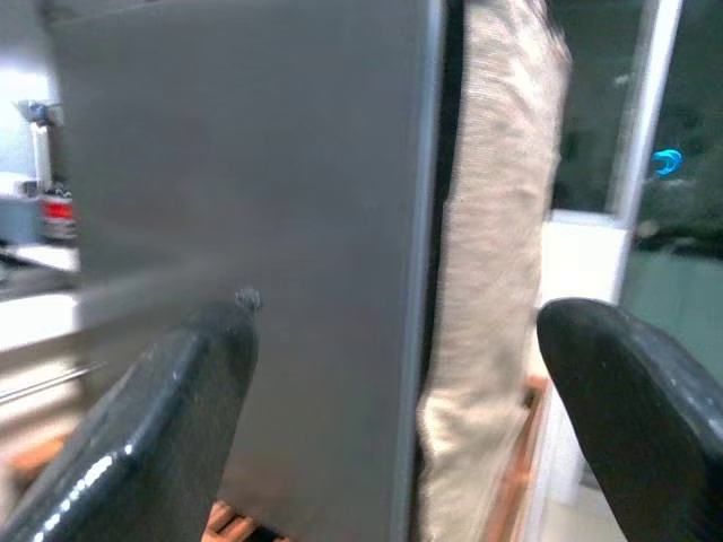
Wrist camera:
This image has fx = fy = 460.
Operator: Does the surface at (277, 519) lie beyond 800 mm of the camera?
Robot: no
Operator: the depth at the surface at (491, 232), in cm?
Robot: About 33.8 cm.
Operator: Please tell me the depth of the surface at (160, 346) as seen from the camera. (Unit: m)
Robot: 0.072 m or so.
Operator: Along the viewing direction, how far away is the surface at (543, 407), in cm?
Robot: The camera is 76.1 cm from the surface at (543, 407).
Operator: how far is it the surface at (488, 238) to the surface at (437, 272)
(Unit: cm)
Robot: Estimated: 6.1 cm.
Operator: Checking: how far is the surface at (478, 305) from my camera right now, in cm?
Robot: The surface at (478, 305) sits about 34.8 cm away.
